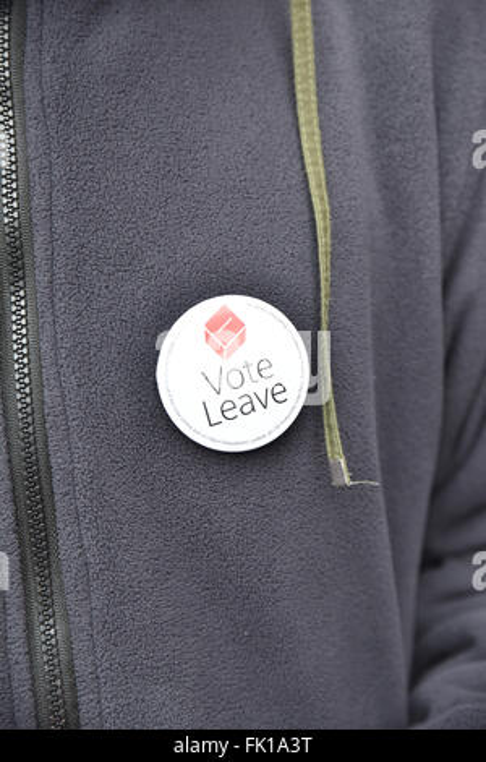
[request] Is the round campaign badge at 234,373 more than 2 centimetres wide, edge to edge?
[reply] yes
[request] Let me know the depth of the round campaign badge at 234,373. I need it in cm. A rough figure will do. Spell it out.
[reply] thirty-five centimetres
